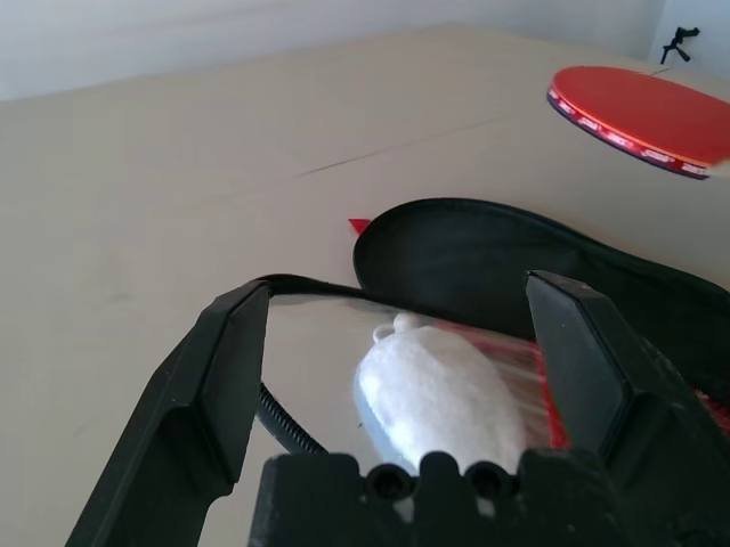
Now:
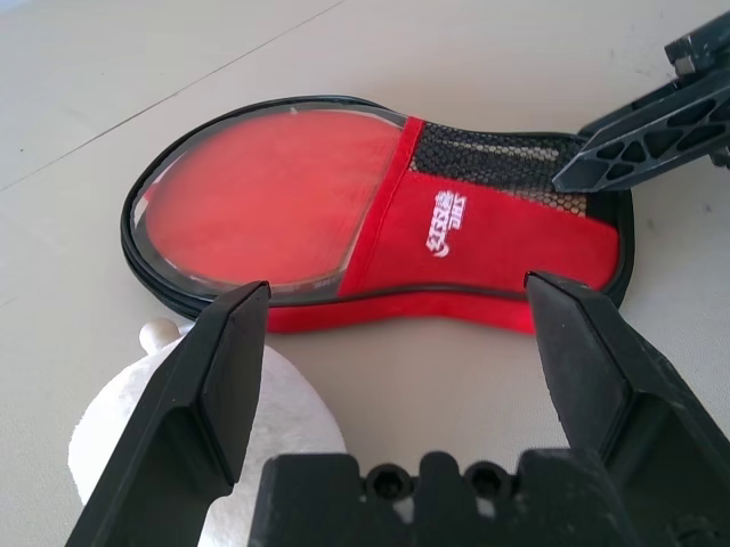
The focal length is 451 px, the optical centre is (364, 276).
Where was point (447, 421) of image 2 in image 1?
hidden
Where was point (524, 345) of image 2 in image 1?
hidden
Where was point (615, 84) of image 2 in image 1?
out of view
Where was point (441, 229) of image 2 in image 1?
hidden
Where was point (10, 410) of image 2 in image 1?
hidden
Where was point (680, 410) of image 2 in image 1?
on the gripper
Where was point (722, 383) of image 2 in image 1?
out of view
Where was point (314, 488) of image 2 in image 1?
on the gripper
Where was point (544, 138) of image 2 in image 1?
[683, 273]
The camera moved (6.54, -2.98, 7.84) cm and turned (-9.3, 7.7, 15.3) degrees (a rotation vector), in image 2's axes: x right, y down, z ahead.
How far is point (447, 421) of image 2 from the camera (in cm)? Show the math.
In image 1: hidden, so can't triangulate
Depth ≈ 18.4 cm
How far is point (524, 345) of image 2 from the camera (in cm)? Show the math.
In image 1: hidden, so can't triangulate
Depth ≈ 20.2 cm
